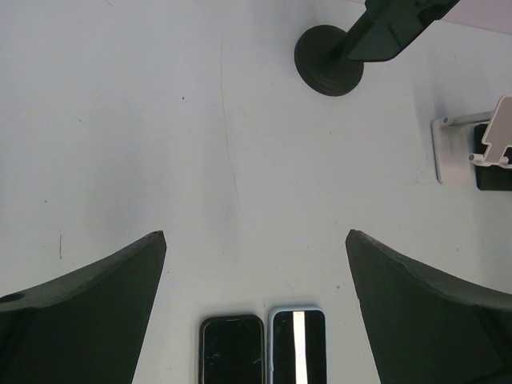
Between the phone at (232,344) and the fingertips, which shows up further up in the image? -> the fingertips
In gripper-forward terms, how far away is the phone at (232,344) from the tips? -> roughly 13 millimetres
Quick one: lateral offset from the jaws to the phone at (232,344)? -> 28 millimetres to the left
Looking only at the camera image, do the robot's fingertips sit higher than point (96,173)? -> no
